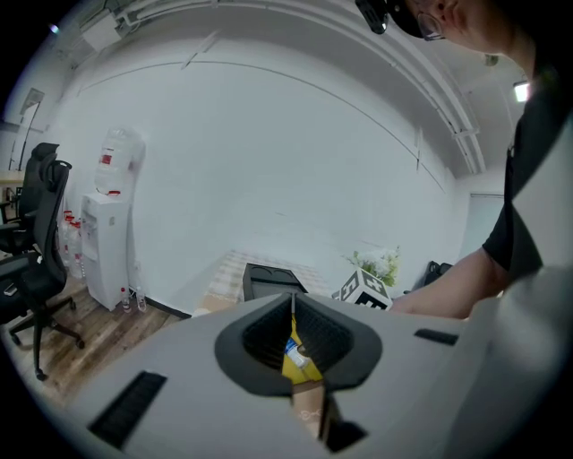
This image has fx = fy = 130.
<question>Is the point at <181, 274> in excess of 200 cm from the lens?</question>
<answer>No.</answer>
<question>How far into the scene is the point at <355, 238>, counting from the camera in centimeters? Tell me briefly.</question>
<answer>101.6 cm or so.</answer>
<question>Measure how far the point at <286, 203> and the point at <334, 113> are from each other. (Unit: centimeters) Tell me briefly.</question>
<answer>Best guess: 82.8 cm.</answer>
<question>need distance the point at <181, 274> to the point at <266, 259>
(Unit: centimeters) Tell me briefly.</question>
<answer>Somewhere around 66.4 cm.</answer>
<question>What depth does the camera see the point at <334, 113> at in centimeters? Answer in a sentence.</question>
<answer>The depth is 83.5 cm.</answer>
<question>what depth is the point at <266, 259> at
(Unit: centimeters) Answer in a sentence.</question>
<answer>Its depth is about 85.5 cm.</answer>
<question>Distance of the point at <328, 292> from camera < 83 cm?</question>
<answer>Yes.</answer>
